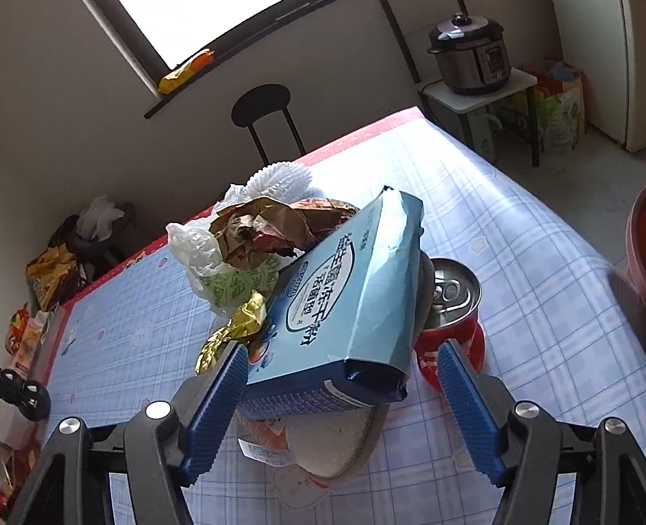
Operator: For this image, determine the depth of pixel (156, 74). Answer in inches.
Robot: Pixel (156, 74) sits about 44.7 inches away.
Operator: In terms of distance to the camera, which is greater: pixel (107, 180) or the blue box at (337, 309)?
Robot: Pixel (107, 180) sits farther back.
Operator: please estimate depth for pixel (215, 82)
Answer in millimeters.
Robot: Close to 1136 millimeters.
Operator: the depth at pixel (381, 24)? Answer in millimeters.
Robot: Close to 1082 millimeters.
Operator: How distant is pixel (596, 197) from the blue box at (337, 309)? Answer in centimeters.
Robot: Around 138.3 centimeters.
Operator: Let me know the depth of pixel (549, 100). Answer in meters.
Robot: Estimated at 1.034 meters.
